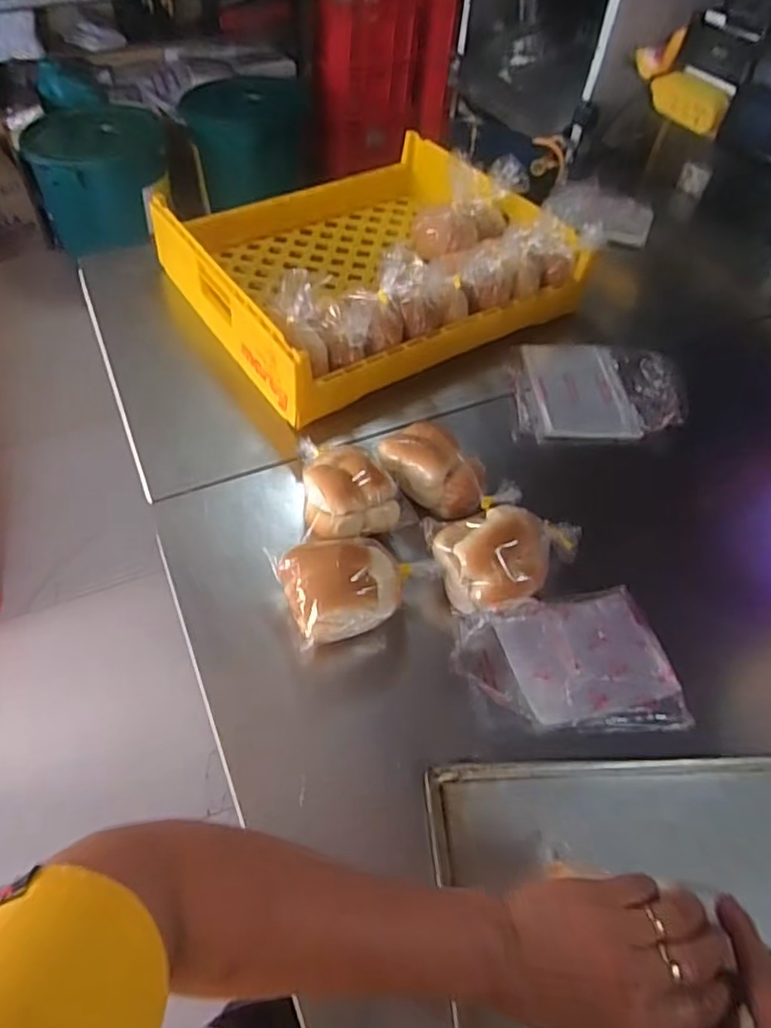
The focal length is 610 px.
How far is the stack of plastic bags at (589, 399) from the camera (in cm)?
89.6
